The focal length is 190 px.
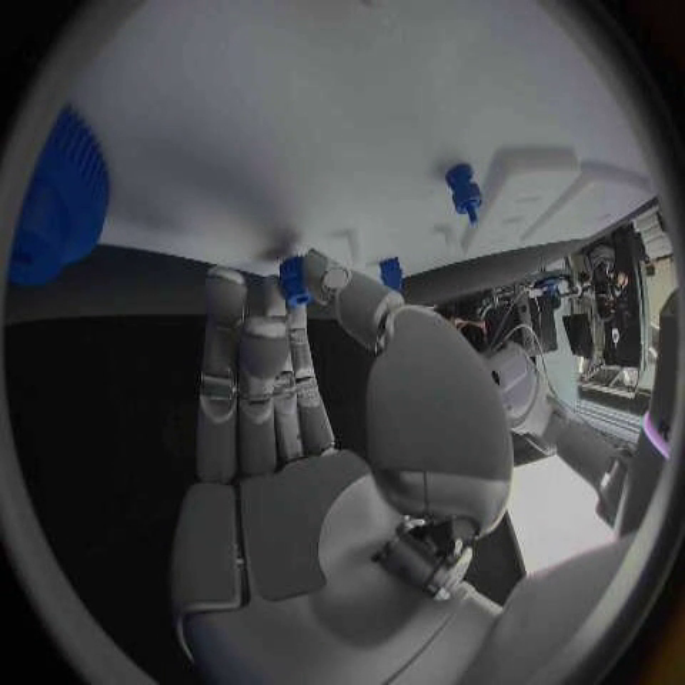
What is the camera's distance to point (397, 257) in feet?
0.554

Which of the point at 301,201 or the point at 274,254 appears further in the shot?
the point at 274,254

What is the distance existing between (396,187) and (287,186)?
0.051 meters

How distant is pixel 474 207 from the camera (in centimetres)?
6.8

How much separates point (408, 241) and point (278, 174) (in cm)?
11.3

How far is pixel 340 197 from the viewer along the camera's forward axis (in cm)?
8.2

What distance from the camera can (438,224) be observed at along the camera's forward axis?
0.118 meters

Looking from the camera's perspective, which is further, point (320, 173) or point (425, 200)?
point (425, 200)

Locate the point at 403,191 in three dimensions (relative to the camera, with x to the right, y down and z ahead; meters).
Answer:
(0.034, -0.061, 0.083)

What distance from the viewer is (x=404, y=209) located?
9.8 cm

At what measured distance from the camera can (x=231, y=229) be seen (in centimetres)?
8.3

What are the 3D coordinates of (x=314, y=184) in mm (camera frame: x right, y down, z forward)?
(-10, -53, 71)

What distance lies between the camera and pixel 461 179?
6.5 cm

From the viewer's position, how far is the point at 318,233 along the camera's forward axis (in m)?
0.109

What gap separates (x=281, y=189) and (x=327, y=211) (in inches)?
1.13

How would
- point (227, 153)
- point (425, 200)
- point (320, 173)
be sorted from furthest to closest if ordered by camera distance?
point (425, 200) → point (320, 173) → point (227, 153)

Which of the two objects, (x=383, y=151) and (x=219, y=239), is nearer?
(x=383, y=151)

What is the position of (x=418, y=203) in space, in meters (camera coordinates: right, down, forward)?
(0.047, -0.063, 0.093)

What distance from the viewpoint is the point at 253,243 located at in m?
0.100

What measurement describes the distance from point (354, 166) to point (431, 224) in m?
0.081

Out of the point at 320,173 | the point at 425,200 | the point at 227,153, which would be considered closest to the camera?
the point at 227,153

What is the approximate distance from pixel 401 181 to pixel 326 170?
37mm

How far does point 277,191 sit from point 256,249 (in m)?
0.045
